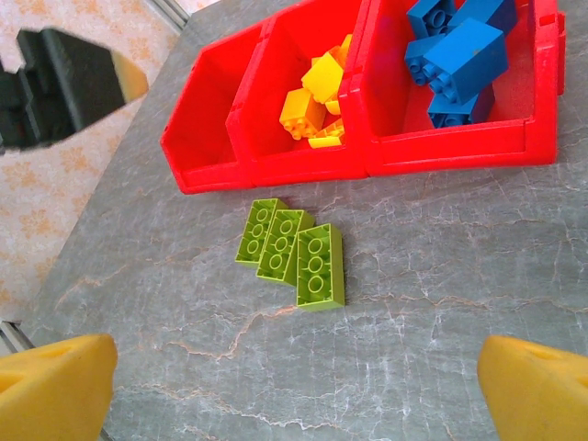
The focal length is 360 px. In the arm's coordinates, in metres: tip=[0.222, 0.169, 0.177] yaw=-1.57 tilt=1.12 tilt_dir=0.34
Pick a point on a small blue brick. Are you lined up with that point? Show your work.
Small blue brick: pixel (505, 16)
Spot straight below the gripper: (460, 400)
Offset right in the picture ≈ 0.102 m
Offset up in the picture ≈ 0.264 m
Picture right, in the arm's axes = (cos(yaw), sin(yaw)) = (cos(-1.57), sin(-1.57)) = (0.001, -1.000)
Picture up, in the arm's axes = (-sin(yaw), cos(yaw)) = (1.000, 0.001)
Move = offset right * picture right + offset up * picture up = 0.102 * (0.001, -1.000) + 0.264 * (1.000, 0.001) = (0.264, -0.102) m
Goal = tip + move = (0.222, 0.169) + (0.264, -0.102) = (0.486, 0.067) m
Distance to move = sqrt(0.264^2 + (-0.102)^2) = 0.283 m
Lined up (within 0.02 m)? 0.283 >= 0.02, so no
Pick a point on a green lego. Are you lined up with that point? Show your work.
Green lego: pixel (322, 284)
Spot straight below the gripper: (460, 400)
Offset right in the picture ≈ -0.076 m
Offset up in the picture ≈ 0.081 m
Picture right, in the arm's axes = (cos(yaw), sin(yaw)) = (cos(-1.57), sin(-1.57)) = (0.001, -1.000)
Picture up, in the arm's axes = (-sin(yaw), cos(yaw)) = (1.000, 0.001)
Move = offset right * picture right + offset up * picture up = -0.076 * (0.001, -1.000) + 0.081 * (1.000, 0.001) = (0.081, 0.076) m
Goal = tip + move = (0.222, 0.169) + (0.081, 0.076) = (0.303, 0.245) m
Distance to move = sqrt(0.081^2 + 0.076^2) = 0.111 m
Lined up (within 0.02 m)? 0.111 >= 0.02, so no
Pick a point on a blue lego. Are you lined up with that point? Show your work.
Blue lego: pixel (464, 63)
Spot straight below the gripper: (460, 400)
Offset right in the picture ≈ 0.062 m
Offset up in the picture ≈ 0.186 m
Picture right, in the arm's axes = (cos(yaw), sin(yaw)) = (cos(-1.57), sin(-1.57)) = (0.001, -1.000)
Picture up, in the arm's axes = (-sin(yaw), cos(yaw)) = (1.000, 0.001)
Move = offset right * picture right + offset up * picture up = 0.062 * (0.001, -1.000) + 0.186 * (1.000, 0.001) = (0.186, -0.062) m
Goal = tip + move = (0.222, 0.169) + (0.186, -0.062) = (0.408, 0.107) m
Distance to move = sqrt(0.186^2 + (-0.062)^2) = 0.196 m
Lined up (within 0.02 m)? 0.196 >= 0.02, so no
